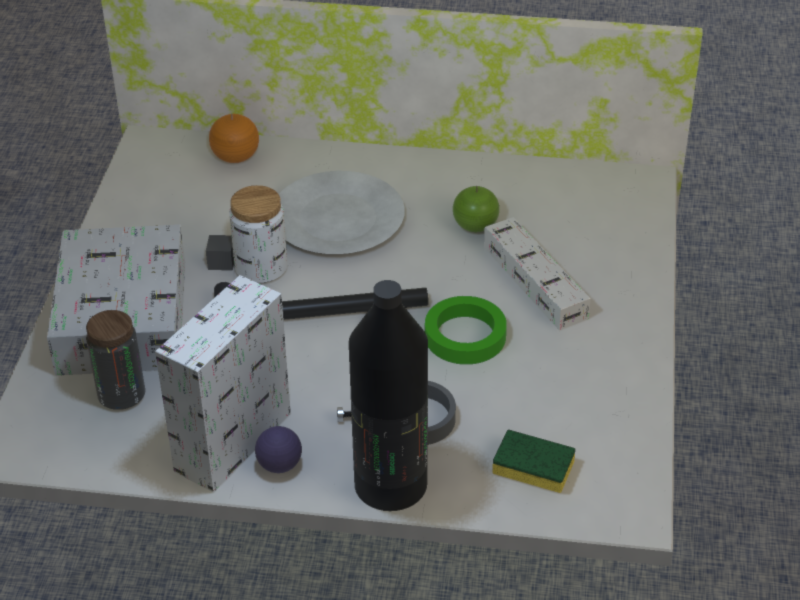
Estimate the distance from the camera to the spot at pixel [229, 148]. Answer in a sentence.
The camera is 8 feet from the spot at pixel [229, 148].
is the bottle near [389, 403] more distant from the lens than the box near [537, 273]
no
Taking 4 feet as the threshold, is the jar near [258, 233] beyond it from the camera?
yes
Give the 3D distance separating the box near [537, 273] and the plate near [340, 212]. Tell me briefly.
Just about 1 foot.
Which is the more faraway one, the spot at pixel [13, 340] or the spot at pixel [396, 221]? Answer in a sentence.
That's the spot at pixel [13, 340].
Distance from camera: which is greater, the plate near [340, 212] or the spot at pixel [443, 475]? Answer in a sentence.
I'd go with the plate near [340, 212].
